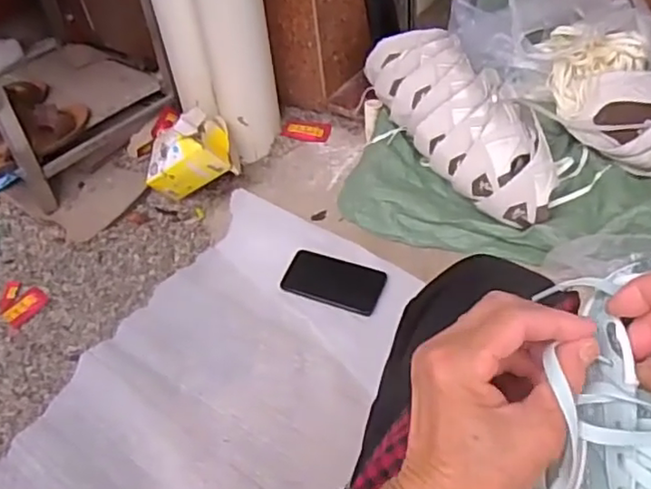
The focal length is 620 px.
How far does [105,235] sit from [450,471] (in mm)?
936

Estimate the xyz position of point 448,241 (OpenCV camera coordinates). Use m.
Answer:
(0.188, -0.005, 0.930)

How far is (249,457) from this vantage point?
83.6cm

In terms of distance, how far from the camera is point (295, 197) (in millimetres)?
1082

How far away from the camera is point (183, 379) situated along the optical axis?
913 millimetres

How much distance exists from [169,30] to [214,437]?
68.7cm

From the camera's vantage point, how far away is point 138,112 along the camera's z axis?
1.25 meters

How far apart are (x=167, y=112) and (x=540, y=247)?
29.77 inches

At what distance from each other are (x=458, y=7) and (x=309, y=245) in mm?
555

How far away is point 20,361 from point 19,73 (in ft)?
2.24

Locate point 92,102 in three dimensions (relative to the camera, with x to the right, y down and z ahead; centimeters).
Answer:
(-44.7, -27.7, 121.6)

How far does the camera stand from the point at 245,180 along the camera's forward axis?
1139mm

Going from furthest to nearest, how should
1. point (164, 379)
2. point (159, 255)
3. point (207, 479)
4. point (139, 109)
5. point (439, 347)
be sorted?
point (139, 109)
point (159, 255)
point (164, 379)
point (207, 479)
point (439, 347)

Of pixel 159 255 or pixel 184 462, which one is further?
pixel 159 255

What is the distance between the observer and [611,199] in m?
0.89

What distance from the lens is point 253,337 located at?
92.9 cm

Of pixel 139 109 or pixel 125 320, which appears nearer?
pixel 125 320

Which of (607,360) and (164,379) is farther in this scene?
(164,379)

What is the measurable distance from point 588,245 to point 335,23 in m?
0.58

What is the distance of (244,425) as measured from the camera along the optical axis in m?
0.86

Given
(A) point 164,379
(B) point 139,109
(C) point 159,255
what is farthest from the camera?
(B) point 139,109

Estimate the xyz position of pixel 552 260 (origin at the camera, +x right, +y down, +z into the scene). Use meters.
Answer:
(0.316, 0.022, 0.842)

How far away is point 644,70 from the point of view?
97.1cm
